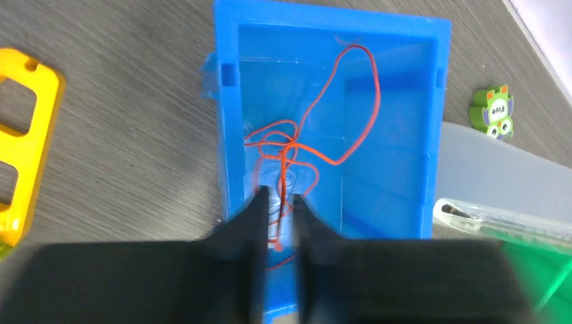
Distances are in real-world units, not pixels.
Between pixel (135, 93) and pixel (128, 208), the distance is 3.8 inches.
Pixel (260, 50) and pixel (27, 230) are 8.8 inches apart.
The segment joining pixel (112, 204) and pixel (196, 90) has a length of 4.6 inches.
The camera is separated from pixel (112, 204) by 9.4 inches.
Pixel (260, 50) lies at roughly 8.9 inches from the camera.
In camera coordinates, pixel (128, 208) has a depth of 9.6 inches.
From the viewpoint of this photo, pixel (196, 90) is 9.7 inches away.
The camera sees pixel (27, 230) at a depth of 8.6 inches.
